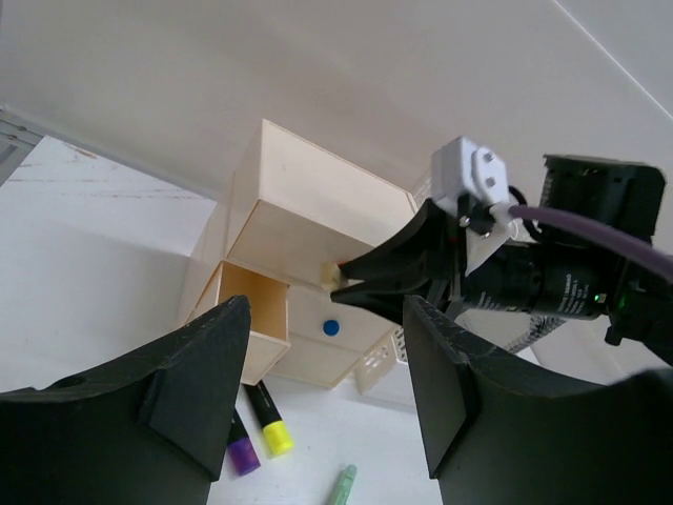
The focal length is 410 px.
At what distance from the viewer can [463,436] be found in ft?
0.26

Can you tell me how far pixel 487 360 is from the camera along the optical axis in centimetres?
8.5

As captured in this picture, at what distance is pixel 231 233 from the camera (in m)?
0.40

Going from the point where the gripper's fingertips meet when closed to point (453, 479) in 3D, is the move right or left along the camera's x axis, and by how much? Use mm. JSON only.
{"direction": "right", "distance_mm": 30}

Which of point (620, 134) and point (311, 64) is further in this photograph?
point (620, 134)

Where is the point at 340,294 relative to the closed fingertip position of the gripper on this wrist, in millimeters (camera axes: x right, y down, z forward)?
(6, 14, 204)

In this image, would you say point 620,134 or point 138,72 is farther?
point 620,134

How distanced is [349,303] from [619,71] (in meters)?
0.68

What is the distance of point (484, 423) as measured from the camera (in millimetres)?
67

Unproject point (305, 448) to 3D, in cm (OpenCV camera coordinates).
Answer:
(-4.0, 22.7, 48.8)

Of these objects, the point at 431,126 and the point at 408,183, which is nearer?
the point at 431,126

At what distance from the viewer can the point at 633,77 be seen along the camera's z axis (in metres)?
0.71

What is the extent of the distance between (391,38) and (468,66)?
138 millimetres

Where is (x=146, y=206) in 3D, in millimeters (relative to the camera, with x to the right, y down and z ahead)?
(-293, -79, 622)

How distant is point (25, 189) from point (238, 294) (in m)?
0.33

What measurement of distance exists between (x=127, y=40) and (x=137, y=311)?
38.2 centimetres

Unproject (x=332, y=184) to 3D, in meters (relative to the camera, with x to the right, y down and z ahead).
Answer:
(-0.007, -0.082, 0.459)

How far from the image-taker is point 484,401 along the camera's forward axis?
0.07 metres

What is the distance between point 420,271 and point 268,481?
0.30m

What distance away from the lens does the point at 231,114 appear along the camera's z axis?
65.7cm

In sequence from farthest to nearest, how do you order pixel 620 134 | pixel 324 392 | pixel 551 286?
pixel 620 134 → pixel 324 392 → pixel 551 286

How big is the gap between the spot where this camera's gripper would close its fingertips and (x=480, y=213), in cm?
13.0

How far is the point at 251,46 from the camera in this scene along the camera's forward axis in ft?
1.96

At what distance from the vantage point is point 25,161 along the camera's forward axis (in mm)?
554

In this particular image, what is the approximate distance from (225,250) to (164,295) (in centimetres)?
18.1

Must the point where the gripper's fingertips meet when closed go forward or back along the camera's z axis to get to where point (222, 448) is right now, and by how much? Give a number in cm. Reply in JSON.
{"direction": "back", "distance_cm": 3.4}

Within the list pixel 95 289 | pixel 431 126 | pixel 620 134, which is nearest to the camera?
pixel 95 289
